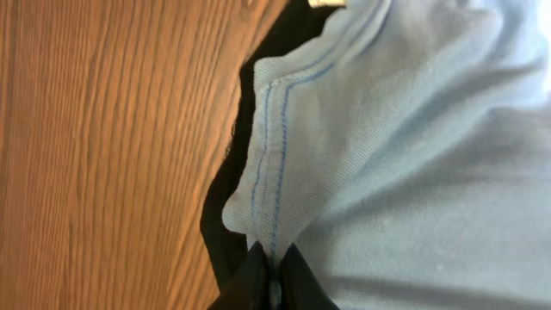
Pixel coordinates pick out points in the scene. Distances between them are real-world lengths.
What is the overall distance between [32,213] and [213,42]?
0.265 metres

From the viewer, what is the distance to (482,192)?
0.612 ft

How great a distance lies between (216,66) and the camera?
21.7 cm

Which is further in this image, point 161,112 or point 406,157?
point 161,112

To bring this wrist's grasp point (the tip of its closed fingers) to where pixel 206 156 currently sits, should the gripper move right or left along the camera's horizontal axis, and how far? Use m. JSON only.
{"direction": "left", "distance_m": 0.056}

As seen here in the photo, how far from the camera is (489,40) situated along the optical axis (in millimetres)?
174

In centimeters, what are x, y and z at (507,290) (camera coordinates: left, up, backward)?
(-16.1, -9.4, -19.0)

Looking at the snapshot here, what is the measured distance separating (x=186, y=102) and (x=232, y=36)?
0.210ft

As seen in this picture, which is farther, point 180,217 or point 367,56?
point 180,217

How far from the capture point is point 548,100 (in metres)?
0.175

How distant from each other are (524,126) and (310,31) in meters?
0.153

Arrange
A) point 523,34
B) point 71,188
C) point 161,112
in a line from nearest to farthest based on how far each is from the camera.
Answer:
point 523,34 → point 161,112 → point 71,188

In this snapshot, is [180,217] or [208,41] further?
[180,217]

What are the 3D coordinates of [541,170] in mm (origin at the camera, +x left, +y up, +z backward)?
(-173, -11, -179)

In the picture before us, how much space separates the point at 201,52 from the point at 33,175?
22.0 centimetres

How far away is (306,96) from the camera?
18.4cm

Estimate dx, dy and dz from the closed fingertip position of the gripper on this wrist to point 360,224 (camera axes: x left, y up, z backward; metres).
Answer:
(-0.060, -0.014, -0.097)

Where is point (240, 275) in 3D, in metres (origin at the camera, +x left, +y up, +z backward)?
(0.008, -0.030, -0.068)

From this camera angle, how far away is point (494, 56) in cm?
17.6

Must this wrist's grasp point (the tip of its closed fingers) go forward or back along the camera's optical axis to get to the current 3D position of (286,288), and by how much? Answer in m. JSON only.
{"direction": "back", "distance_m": 0.030}

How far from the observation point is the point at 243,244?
0.242 m

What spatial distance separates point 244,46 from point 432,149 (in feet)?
0.497

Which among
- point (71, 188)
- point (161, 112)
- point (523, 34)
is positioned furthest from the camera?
point (71, 188)

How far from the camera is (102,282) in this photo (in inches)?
11.41

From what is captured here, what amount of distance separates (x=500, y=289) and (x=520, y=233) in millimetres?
41

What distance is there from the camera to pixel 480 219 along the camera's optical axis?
0.188m

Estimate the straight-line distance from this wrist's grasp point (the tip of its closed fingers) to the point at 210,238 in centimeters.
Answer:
16.9
